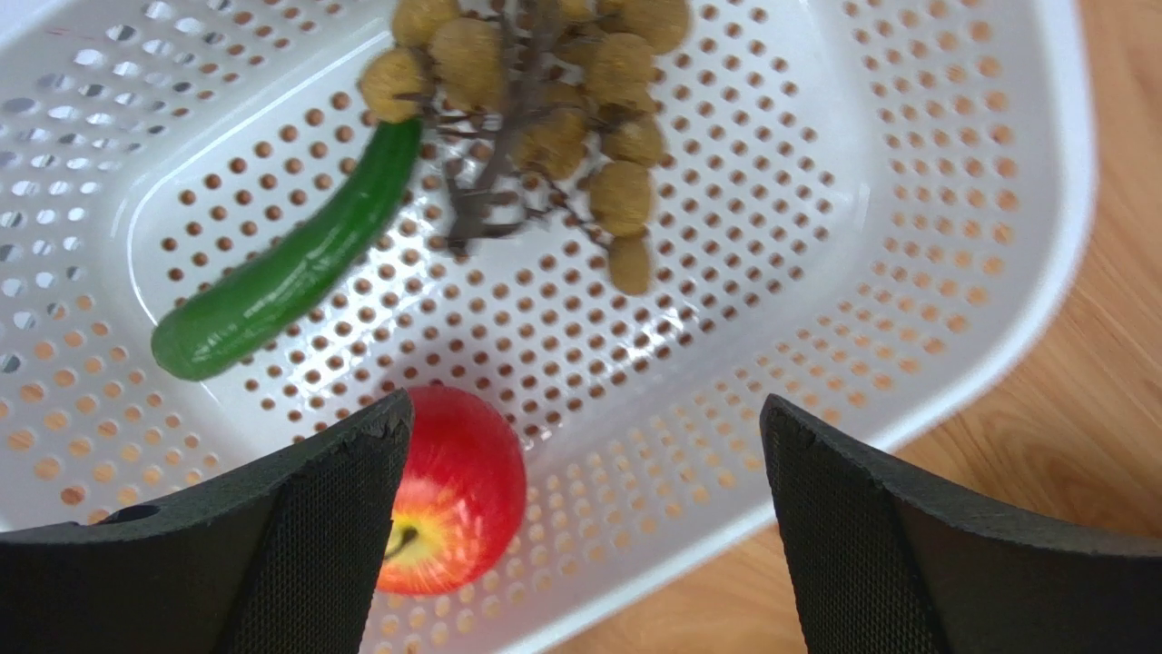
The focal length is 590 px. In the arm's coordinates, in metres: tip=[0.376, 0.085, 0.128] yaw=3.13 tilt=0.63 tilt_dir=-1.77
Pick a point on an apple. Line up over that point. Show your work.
Apple: at (457, 484)
Going straight down, the gripper lands at: (554, 309)
Offset right in the image: about -0.039 m
Offset up in the image: about -0.050 m
Image right, in the arm's axes = (cos(yaw), sin(yaw)) = (cos(3.13), sin(3.13)) = (-1.000, 0.012)
Image up, in the arm's axes = (-sin(yaw), cos(yaw)) = (-0.012, -1.000)
Move = offset right * image right + offset up * image up = -0.039 * (-1.000, 0.012) + (-0.050) * (-0.012, -1.000) = (0.040, 0.050) m
Goal = tip + move = (0.376, 0.085) + (0.040, 0.050) = (0.416, 0.135) m
Distance to move = sqrt(0.040^2 + 0.050^2) = 0.064 m
Lined up to begin with (within 0.02 m)? 0.064 >= 0.02, so no
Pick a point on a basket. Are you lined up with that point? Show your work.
Basket: at (954, 314)
Going straight down, the gripper lands at: (554, 309)
Offset right in the image: about 0.149 m
Offset up in the image: about 0.007 m
Image right, in the arm's axes = (cos(yaw), sin(yaw)) = (cos(3.13), sin(3.13)) = (-1.000, 0.012)
Image up, in the arm's axes = (-sin(yaw), cos(yaw)) = (-0.012, -1.000)
Move = offset right * image right + offset up * image up = 0.149 * (-1.000, 0.012) + 0.007 * (-0.012, -1.000) = (-0.149, -0.005) m
Goal = tip + move = (0.376, 0.085) + (-0.149, -0.005) = (0.227, 0.080) m
Distance to move = sqrt((-0.149)^2 + (-0.005)^2) = 0.149 m
Lined up (within 0.02 m)? 0.149 >= 0.02, so no
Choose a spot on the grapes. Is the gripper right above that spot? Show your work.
Grapes: at (574, 109)
Going straight down, the gripper lands at: (554, 309)
Offset right in the image: about 0.005 m
Offset up in the image: about 0.079 m
Image right, in the arm's axes = (cos(yaw), sin(yaw)) = (cos(3.13), sin(3.13)) = (-1.000, 0.012)
Image up, in the arm's axes = (-sin(yaw), cos(yaw)) = (-0.012, -1.000)
Move = offset right * image right + offset up * image up = 0.005 * (-1.000, 0.012) + 0.079 * (-0.012, -1.000) = (-0.006, -0.079) m
Goal = tip + move = (0.376, 0.085) + (-0.006, -0.079) = (0.370, 0.006) m
Distance to move = sqrt((-0.006)^2 + (-0.079)^2) = 0.079 m
Lined up (within 0.02 m)? 0.079 >= 0.02, so no
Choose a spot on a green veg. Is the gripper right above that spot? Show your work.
Green veg: at (287, 280)
Going straight down, the gripper lands at: (554, 309)
Offset right in the image: about -0.101 m
Offset up in the image: about 0.019 m
Image right, in the arm's axes = (cos(yaw), sin(yaw)) = (cos(3.13), sin(3.13)) = (-1.000, 0.012)
Image up, in the arm's axes = (-sin(yaw), cos(yaw)) = (-0.012, -1.000)
Move = offset right * image right + offset up * image up = -0.101 * (-1.000, 0.012) + 0.019 * (-0.012, -1.000) = (0.101, -0.020) m
Goal = tip + move = (0.376, 0.085) + (0.101, -0.020) = (0.477, 0.065) m
Distance to move = sqrt(0.101^2 + (-0.020)^2) = 0.103 m
Lined up (within 0.02 m)? 0.103 >= 0.02, so no
